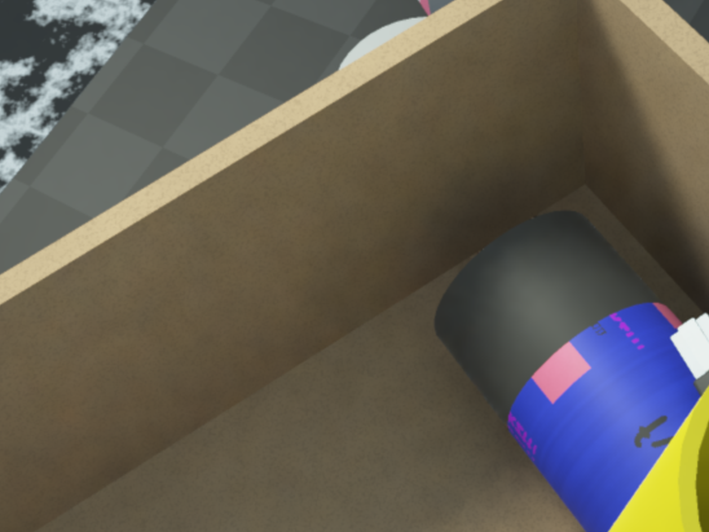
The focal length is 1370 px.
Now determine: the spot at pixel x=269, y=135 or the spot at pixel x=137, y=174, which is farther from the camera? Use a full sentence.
Of the spot at pixel x=269, y=135 and the spot at pixel x=137, y=174, the camera is farther from the spot at pixel x=137, y=174.

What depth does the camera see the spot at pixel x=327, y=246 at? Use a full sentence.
Relative to the camera, the spot at pixel x=327, y=246 sits at a depth of 42.3 centimeters.

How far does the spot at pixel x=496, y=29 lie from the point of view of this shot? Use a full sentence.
The z-distance from the camera to the spot at pixel x=496, y=29 is 38.9 centimeters.

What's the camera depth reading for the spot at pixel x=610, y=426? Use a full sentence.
In camera coordinates, the spot at pixel x=610, y=426 has a depth of 37.6 centimeters.

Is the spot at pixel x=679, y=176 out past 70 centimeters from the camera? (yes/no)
no

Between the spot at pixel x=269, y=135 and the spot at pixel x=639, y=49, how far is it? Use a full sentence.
Between the spot at pixel x=639, y=49 and the spot at pixel x=269, y=135, the distance is 10.5 centimeters.

